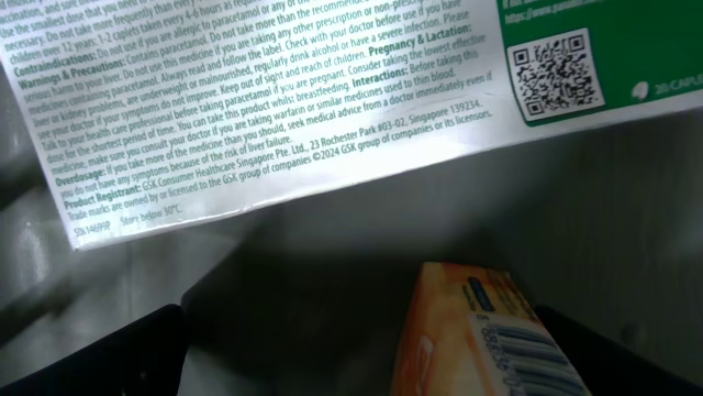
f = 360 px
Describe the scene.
A white and green medicine pack covered in small print lies across the top of a shiny grey surface. Below it, an orange package with a barcode sits near the bottom edge, between two dark gripper fingers.

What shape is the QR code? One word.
Square

Could you estimate how far the orange box at <462, 329> is from the camera? Tell me briefly.
Estimated at 2.7 inches.

the surface at <312, 283> further from lens than the surface at <209, 106>
yes

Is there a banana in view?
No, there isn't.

